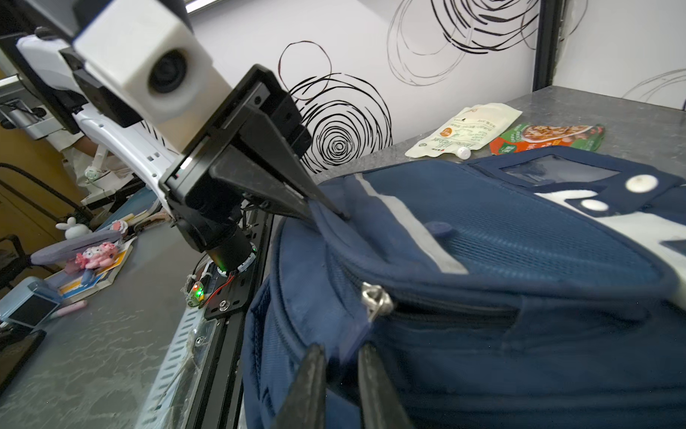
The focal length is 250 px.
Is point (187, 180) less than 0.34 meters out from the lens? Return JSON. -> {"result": true}
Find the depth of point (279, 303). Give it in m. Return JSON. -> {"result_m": 0.127}
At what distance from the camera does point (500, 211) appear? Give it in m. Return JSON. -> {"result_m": 0.156}
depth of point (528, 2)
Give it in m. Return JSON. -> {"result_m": 0.564}
